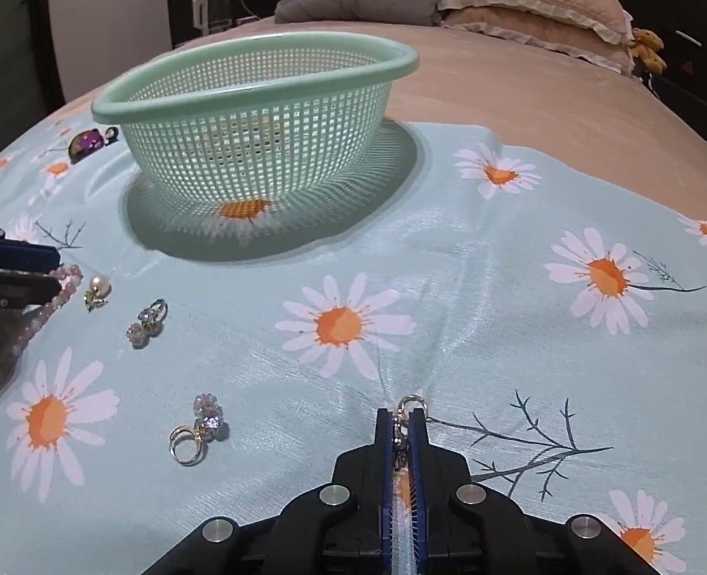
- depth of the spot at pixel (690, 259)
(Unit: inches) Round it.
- 6in
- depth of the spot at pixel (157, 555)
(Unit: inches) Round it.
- 3in
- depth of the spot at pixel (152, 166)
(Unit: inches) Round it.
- 7in
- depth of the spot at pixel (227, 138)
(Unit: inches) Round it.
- 6in
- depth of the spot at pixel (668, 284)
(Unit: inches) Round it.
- 6in
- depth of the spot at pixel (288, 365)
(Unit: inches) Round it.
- 5in
